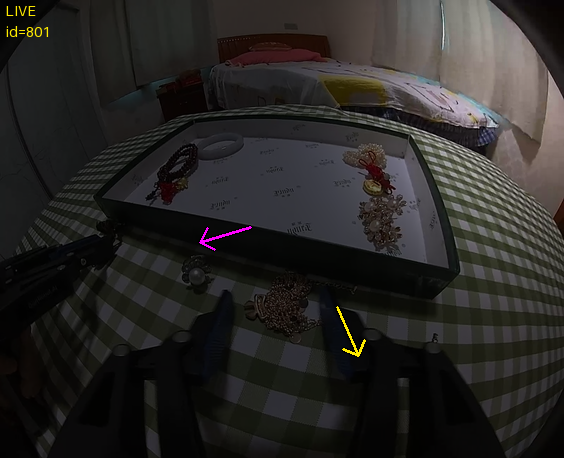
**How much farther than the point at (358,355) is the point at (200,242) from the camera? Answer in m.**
0.086 m.

